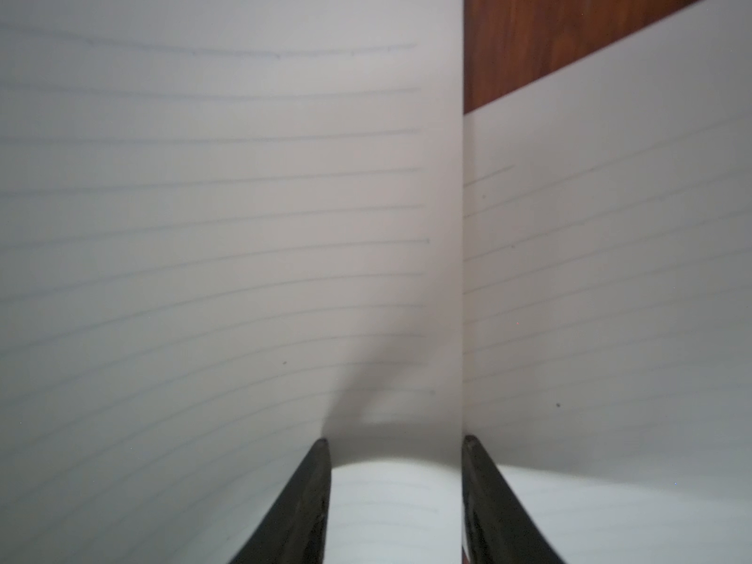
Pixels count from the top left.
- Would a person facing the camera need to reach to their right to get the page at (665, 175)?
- no
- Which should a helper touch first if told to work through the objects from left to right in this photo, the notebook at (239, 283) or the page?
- the notebook
